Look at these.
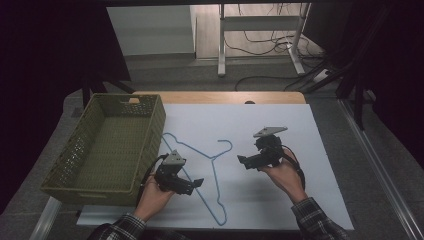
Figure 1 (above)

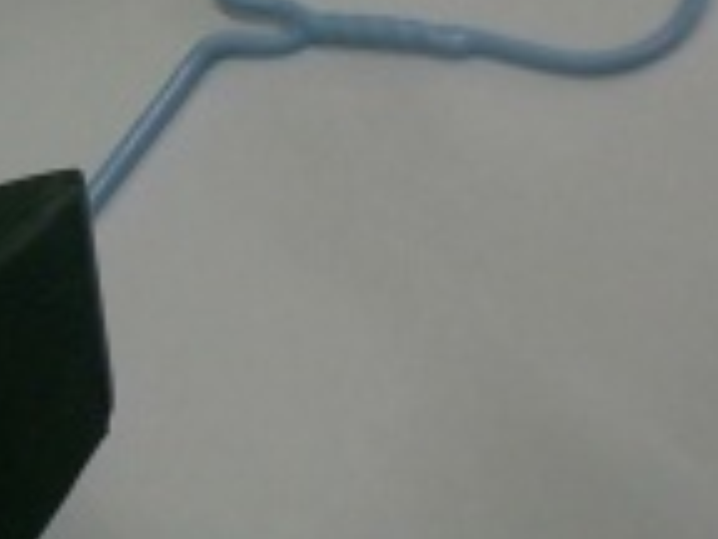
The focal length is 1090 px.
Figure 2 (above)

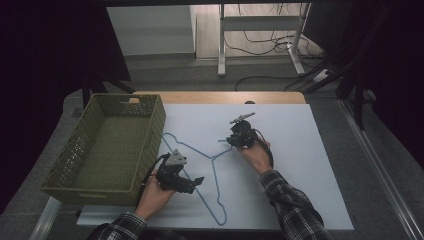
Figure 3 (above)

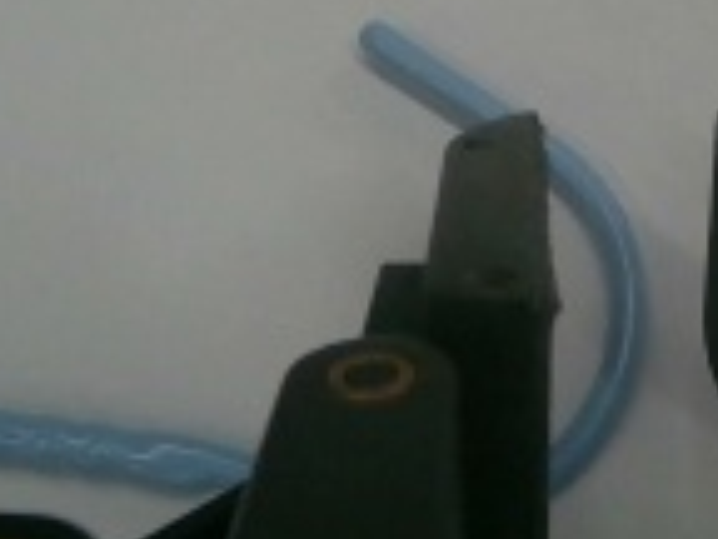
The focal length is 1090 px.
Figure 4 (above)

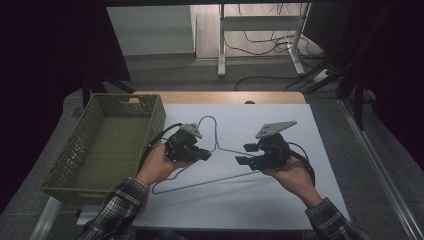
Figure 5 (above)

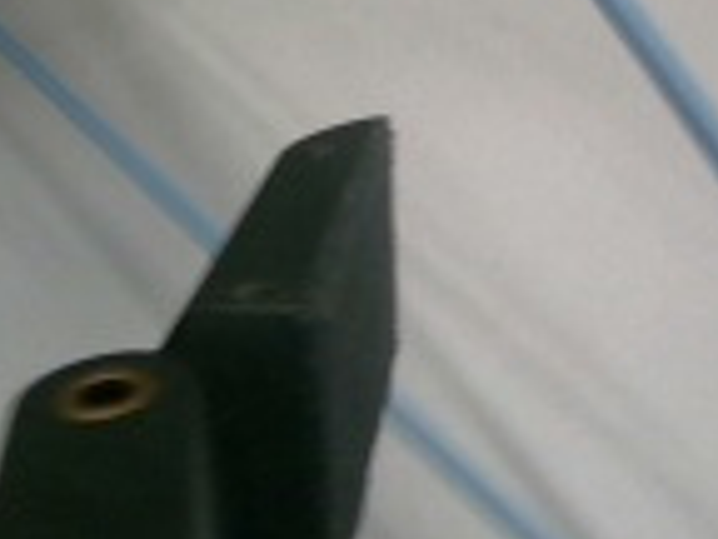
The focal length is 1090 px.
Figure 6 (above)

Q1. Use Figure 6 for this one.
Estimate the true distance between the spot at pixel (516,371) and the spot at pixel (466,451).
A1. ~0.023 meters

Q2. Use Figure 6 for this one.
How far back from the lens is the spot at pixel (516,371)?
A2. ~0.272 meters

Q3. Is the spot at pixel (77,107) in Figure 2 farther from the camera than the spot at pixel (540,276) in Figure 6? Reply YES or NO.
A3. NO

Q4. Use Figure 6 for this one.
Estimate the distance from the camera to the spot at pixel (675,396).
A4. ~0.259 meters

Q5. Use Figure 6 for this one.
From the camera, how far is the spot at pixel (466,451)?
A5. ~0.267 meters

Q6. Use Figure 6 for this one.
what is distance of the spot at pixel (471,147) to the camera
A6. ~0.304 meters

